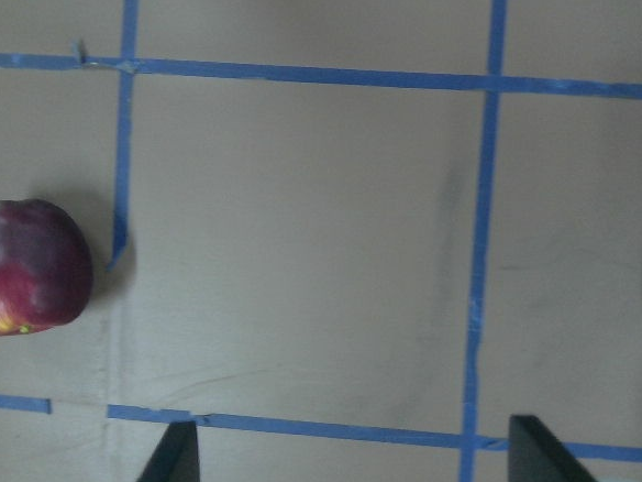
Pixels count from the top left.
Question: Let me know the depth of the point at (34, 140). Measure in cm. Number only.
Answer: 34.7

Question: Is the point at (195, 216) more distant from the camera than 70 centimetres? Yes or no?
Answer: no

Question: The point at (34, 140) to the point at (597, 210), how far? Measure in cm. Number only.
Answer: 37.8

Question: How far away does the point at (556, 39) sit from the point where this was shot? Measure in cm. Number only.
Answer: 32.9

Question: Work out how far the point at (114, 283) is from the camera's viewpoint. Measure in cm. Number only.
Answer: 35.0

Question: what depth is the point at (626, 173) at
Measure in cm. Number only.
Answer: 33.2

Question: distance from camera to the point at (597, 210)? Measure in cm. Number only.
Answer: 33.4

